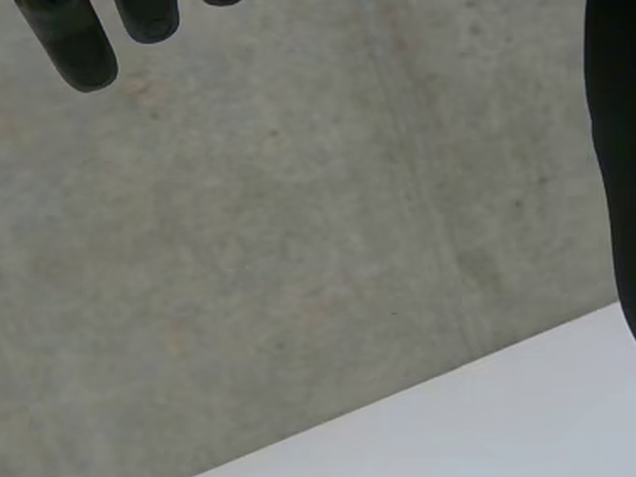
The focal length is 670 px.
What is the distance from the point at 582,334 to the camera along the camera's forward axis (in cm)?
72.0

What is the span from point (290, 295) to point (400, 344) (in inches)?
5.43

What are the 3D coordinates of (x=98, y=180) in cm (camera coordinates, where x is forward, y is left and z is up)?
(69.2, 22.3, 6.0)

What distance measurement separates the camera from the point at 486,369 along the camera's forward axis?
0.723 metres

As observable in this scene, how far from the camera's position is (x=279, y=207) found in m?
0.717

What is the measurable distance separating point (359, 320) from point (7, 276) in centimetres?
36.9

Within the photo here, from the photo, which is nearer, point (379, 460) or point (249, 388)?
point (379, 460)

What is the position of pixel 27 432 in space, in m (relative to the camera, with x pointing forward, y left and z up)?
(0.708, 0.304, -0.204)

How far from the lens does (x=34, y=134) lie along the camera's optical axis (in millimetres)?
681

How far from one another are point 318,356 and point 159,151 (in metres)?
0.278

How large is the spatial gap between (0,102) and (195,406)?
1.213 ft

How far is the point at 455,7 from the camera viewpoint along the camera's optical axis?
2.363 ft

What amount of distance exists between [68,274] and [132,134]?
0.159 meters

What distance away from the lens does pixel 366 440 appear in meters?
0.674

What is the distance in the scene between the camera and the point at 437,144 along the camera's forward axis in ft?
2.402

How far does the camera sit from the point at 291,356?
0.734 metres

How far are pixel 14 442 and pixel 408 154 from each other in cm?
51.8

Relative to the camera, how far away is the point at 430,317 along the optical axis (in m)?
0.750

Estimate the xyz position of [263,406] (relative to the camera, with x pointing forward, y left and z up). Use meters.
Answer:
(0.736, 0.060, -0.186)
